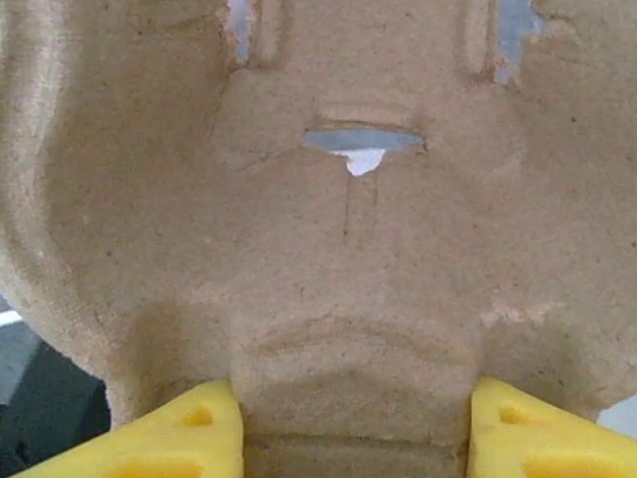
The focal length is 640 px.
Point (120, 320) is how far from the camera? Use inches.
It's roughly 3.5 in from the lens.
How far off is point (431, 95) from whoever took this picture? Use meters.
Looks like 0.110 m.
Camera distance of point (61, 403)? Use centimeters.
I'd say 24.6 cm.
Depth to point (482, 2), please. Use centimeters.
That's 10.3 cm.
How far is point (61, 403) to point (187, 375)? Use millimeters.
About 172 mm.
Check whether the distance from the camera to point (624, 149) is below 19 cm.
Yep.
